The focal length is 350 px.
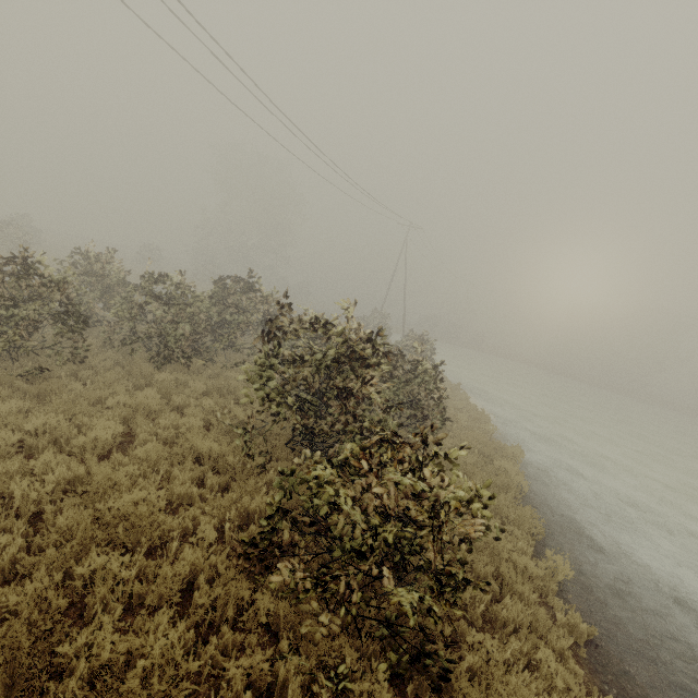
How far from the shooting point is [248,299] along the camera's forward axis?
1226cm

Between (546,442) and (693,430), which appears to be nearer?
(546,442)

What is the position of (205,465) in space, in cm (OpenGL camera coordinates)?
(-287, -233, -699)

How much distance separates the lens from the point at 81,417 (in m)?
7.10

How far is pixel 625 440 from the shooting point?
73.8ft

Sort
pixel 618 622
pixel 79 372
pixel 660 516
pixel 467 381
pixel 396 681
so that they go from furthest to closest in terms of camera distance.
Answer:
pixel 467 381 > pixel 660 516 > pixel 79 372 > pixel 618 622 > pixel 396 681

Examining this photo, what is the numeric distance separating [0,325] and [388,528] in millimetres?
9951

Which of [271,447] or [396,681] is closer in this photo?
[396,681]

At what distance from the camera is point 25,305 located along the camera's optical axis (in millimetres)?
7898

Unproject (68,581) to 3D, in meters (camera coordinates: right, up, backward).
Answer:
(-3.14, -2.60, -3.90)

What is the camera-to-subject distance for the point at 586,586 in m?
6.79

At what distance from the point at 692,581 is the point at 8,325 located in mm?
16451

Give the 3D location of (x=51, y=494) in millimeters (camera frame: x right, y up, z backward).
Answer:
(-4600, -2254, -5402)

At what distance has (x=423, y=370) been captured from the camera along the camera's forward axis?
34.8ft

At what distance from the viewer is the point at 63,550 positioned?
4027 millimetres

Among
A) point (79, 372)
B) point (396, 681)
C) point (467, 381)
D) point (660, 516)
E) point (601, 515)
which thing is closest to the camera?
point (396, 681)

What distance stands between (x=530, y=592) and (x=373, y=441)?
3.88m

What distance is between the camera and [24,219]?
99.3 feet

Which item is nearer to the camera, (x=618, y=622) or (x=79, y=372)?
(x=618, y=622)

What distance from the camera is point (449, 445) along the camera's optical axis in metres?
11.1

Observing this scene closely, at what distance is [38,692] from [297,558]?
2721mm
